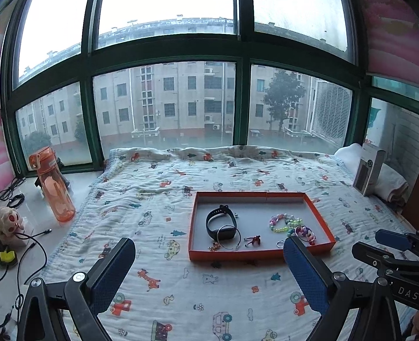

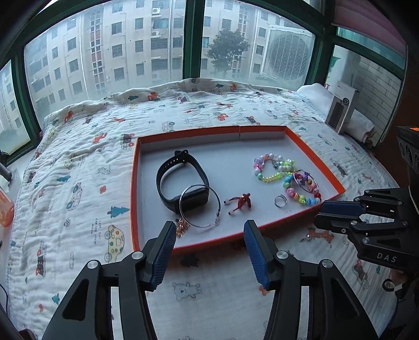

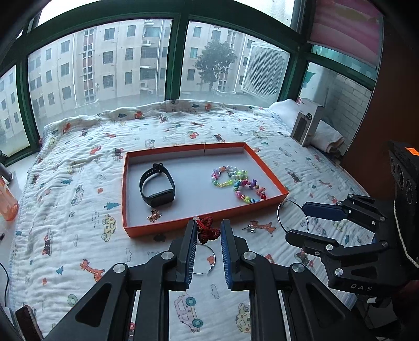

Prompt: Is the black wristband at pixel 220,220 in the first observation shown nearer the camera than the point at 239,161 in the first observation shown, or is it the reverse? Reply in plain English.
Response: The black wristband at pixel 220,220 in the first observation shown, by the look of it.

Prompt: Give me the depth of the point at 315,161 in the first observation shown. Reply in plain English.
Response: It's about 704mm away.

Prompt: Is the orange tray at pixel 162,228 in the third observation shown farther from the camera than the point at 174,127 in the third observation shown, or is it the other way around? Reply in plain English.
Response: The point at 174,127 in the third observation shown sits farther back.

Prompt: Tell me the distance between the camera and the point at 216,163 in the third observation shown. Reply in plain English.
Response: Depth: 379mm.

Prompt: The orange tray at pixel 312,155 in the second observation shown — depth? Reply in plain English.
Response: Roughly 257mm.

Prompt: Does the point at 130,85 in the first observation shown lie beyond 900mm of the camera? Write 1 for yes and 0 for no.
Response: 0

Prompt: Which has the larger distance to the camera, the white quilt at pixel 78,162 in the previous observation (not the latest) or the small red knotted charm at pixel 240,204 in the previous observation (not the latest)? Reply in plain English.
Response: The white quilt is deeper.

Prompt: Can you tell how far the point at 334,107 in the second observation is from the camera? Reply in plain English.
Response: It's 380mm away.

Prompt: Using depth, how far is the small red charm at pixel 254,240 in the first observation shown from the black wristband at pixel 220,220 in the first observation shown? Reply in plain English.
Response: My estimate is 97mm.

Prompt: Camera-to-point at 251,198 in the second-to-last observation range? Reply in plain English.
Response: That's 211mm.

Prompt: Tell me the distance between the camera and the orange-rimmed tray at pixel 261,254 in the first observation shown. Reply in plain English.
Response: Approximately 287mm.

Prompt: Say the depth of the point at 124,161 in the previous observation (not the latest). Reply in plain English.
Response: Its depth is about 245mm.

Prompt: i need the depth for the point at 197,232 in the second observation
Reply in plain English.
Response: I'd say 174mm.

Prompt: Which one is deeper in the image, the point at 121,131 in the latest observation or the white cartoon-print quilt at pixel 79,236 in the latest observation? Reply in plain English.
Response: The point at 121,131 in the latest observation.

